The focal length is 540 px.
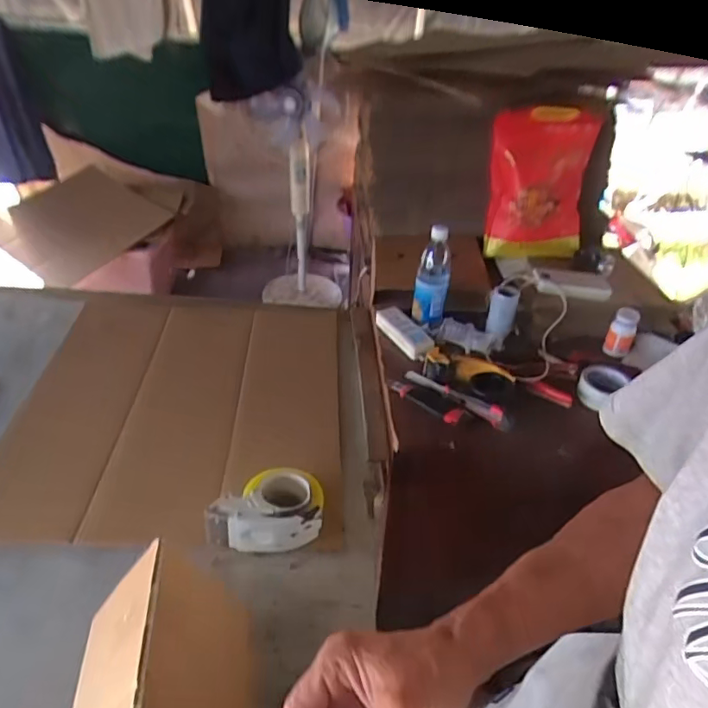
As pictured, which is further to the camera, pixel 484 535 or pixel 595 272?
pixel 595 272

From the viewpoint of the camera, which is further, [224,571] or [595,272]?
[595,272]

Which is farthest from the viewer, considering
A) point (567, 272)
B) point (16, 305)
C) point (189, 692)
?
point (16, 305)

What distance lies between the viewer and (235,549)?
0.80m

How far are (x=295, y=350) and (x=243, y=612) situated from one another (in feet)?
2.70

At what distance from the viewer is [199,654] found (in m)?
0.61

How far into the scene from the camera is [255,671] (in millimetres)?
664

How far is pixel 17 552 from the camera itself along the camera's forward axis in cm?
77.5

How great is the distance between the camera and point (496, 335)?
113.2 centimetres

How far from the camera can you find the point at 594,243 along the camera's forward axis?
1233mm

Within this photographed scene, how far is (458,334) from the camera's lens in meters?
1.14

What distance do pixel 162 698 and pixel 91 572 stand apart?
0.31 metres

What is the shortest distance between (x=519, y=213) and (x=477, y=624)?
1.01 meters

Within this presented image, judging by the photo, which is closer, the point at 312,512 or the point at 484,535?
the point at 312,512

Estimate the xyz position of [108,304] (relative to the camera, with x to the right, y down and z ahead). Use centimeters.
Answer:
(-59.7, -12.1, 131.5)

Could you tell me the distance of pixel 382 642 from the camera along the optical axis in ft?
1.18

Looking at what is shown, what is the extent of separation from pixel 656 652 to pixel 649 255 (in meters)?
2.12

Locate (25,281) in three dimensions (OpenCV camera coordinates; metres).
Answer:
(-1.499, -0.329, 2.468)

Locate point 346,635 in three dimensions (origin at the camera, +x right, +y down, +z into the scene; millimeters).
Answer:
(-5, 191, 367)

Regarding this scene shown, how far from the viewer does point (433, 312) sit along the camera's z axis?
1.15 meters

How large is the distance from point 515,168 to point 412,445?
664 mm

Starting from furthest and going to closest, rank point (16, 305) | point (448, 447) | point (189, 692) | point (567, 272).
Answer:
1. point (16, 305)
2. point (567, 272)
3. point (448, 447)
4. point (189, 692)

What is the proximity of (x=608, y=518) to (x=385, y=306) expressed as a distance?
868 millimetres
